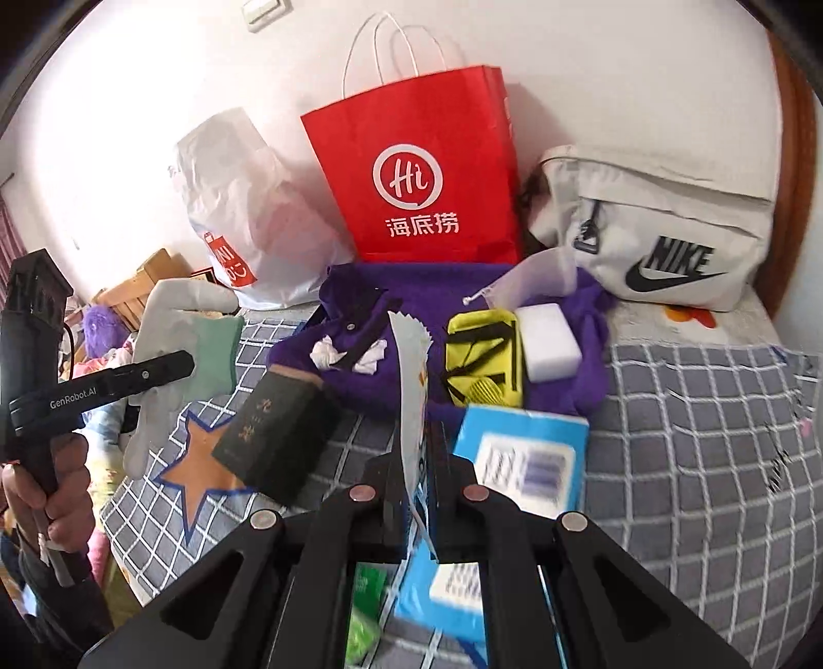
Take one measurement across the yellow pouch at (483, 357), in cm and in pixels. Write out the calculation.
Physical size: about 7.5 cm
Edge pixels: (445, 357), (523, 358)
Size in the image = sqrt((523 - 445)^2 + (358 - 357)^2) = 78 px
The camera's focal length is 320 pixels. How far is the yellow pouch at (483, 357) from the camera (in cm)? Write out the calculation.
Distance from the camera = focal length * physical size / size in the image = 320 * 7.5 / 78 = 30.8 cm
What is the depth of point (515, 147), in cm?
36.0
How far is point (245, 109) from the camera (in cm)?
38.3
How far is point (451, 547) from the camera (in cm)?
6.5
